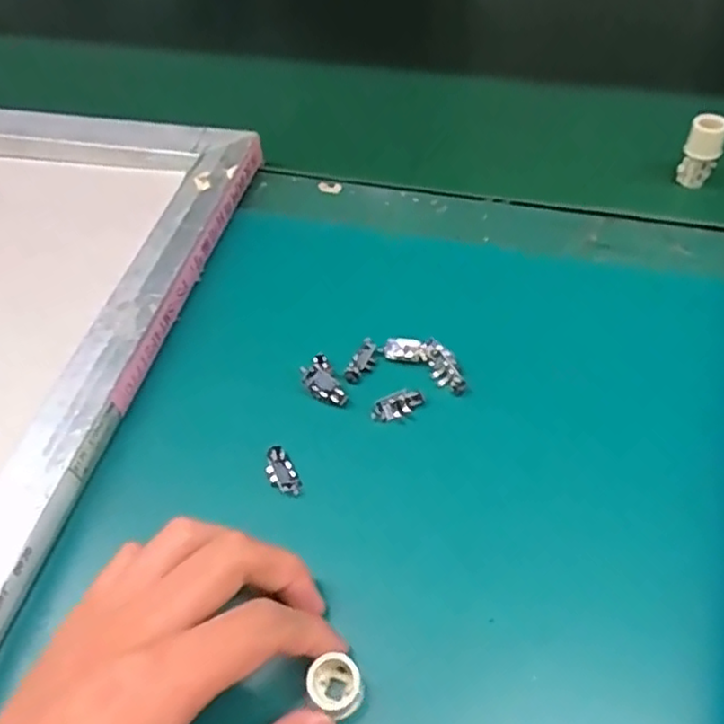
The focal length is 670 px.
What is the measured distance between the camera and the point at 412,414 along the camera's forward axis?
32.3 cm

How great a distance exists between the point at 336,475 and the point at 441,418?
59mm

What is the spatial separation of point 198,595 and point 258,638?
0.026 metres

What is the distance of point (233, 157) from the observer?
1.402 feet

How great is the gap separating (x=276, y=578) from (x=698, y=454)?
212 millimetres

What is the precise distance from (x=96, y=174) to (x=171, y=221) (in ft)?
0.374

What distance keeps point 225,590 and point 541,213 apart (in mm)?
287

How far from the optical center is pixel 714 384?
1.112 feet

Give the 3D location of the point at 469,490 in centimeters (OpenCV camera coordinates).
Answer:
(5.2, 6.2, 32.0)

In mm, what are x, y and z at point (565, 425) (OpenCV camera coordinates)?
(102, 32, 335)

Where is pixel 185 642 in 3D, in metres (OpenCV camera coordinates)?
(-0.056, 0.089, 0.211)

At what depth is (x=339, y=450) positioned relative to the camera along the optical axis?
0.317 m

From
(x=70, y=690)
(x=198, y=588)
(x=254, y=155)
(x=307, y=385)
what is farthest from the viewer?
(x=254, y=155)

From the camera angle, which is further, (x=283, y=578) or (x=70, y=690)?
(x=283, y=578)

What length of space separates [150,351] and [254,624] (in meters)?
0.175

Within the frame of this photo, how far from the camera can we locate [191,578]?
0.761ft

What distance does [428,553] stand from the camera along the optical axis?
12.33 inches

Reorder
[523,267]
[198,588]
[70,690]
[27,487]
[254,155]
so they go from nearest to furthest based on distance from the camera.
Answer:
[70,690]
[198,588]
[27,487]
[523,267]
[254,155]

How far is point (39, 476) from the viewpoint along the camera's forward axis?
0.296m

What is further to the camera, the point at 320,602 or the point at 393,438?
the point at 393,438

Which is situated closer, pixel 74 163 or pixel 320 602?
pixel 320 602

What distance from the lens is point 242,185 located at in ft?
1.388

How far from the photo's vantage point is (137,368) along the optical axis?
1.113 feet
